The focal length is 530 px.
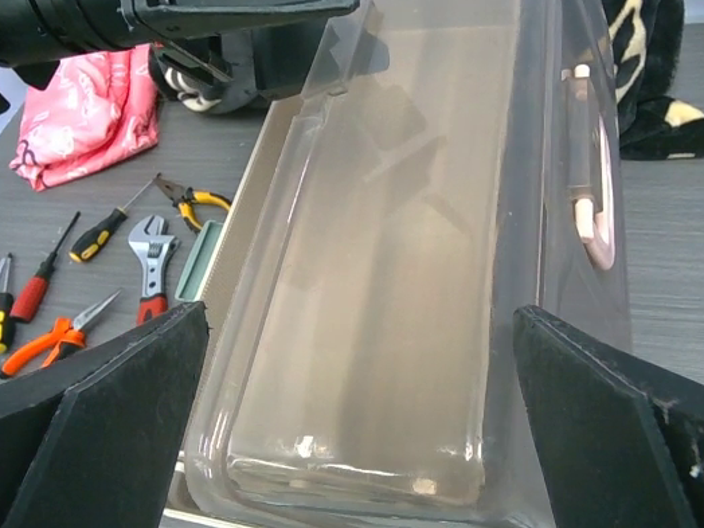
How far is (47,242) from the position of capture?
0.712m

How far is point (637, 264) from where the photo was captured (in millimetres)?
497

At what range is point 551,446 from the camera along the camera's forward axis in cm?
11.8

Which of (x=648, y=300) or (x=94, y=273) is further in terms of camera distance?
(x=94, y=273)

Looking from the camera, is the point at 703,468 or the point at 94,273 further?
the point at 94,273

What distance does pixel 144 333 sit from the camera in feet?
0.382

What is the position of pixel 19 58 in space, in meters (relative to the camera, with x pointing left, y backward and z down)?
(0.172, -0.271, -0.106)

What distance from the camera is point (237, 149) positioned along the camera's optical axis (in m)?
0.719

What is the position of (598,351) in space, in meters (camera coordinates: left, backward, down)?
(-0.049, -0.103, 0.017)

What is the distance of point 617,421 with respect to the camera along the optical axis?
8.7 cm

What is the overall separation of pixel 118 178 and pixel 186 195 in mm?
138

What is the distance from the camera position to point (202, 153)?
0.730 m

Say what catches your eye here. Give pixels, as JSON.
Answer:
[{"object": "cream handle", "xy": [591, 208]}, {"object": "box", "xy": [359, 313]}]

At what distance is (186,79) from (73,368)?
66.7cm

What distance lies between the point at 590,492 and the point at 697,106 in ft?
2.054

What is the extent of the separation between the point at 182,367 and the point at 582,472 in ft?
0.305

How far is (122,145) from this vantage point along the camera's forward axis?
2.415 ft

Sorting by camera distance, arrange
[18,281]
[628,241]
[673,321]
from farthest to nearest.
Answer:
[18,281] > [628,241] > [673,321]
